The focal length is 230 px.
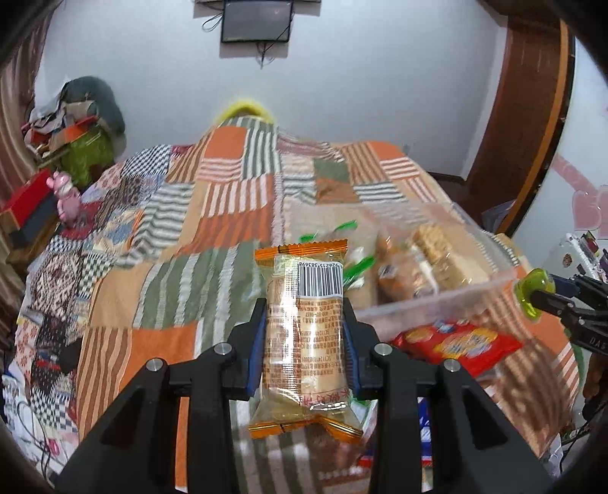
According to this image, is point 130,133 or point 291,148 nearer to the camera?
point 291,148

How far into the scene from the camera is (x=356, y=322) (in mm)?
94

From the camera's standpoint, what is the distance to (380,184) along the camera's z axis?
23.44 inches

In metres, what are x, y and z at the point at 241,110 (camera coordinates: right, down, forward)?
(-0.400, -0.854, 1.259)

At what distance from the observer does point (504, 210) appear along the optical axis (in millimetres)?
1214

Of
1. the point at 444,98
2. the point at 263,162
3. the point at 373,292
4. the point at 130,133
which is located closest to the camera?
the point at 373,292

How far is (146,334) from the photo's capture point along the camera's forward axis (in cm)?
22.2

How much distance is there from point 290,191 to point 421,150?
1.72 metres

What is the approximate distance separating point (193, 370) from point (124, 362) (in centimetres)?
23.9

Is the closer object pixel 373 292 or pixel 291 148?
pixel 373 292

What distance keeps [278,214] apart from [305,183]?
15.7 cm

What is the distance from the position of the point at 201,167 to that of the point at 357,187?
41.4cm

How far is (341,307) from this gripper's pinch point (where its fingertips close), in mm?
34

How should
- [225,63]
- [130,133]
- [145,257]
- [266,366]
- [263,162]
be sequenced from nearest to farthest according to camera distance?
[266,366] → [145,257] → [263,162] → [225,63] → [130,133]

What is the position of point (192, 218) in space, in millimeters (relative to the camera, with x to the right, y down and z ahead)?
(-241, -58, 454)

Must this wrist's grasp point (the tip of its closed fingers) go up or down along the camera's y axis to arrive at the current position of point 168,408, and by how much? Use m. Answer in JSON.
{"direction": "down", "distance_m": 0.017}

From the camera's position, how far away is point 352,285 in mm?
226

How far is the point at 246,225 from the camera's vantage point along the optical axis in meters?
0.37

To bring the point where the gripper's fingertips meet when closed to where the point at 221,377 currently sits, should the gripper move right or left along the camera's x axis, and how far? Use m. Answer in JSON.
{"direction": "left", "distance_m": 0.027}

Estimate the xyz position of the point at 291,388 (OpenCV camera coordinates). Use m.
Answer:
(-0.006, 0.057, 0.081)

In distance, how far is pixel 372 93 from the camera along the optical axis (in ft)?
4.31

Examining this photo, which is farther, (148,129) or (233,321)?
(148,129)

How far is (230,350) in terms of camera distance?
7.5cm

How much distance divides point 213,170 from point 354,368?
23.26 inches

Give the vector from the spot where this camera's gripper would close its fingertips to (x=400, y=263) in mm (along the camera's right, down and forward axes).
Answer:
(100, -16, 99)

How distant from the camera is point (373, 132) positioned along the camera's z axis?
5.048 ft

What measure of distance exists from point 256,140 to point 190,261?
1.650 feet
